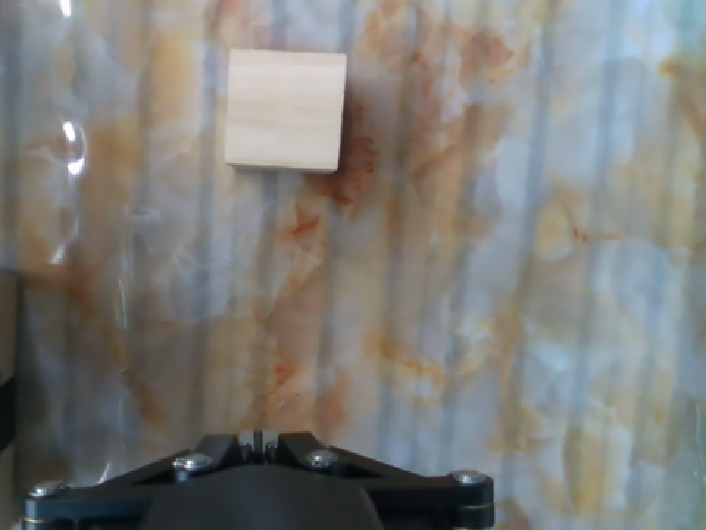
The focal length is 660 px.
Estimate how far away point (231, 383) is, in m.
0.418
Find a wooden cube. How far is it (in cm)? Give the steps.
Position in the image: (287, 83)
Opposite edges: (280, 167), (289, 51)
Span in the image = sqrt((289 - 280)^2 + (167 - 51)^2) = 116 px
True span ≈ 5.9 cm
Depth = focal length * true span / span in the image = 660 * 5.9 / 116 = 33.6 cm
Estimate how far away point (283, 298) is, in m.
0.412
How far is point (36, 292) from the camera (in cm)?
41.3
